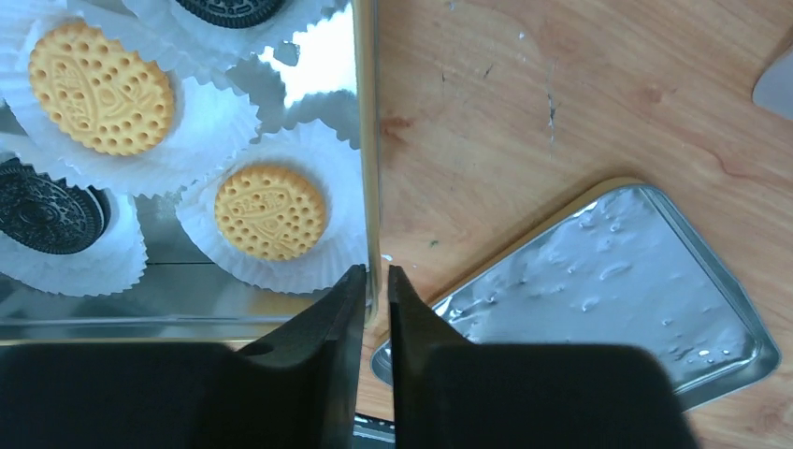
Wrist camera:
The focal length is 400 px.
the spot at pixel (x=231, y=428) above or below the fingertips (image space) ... below
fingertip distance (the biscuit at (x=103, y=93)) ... 122 millimetres
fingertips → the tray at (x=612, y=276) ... 146 millimetres
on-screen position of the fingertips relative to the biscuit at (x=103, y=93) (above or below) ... below
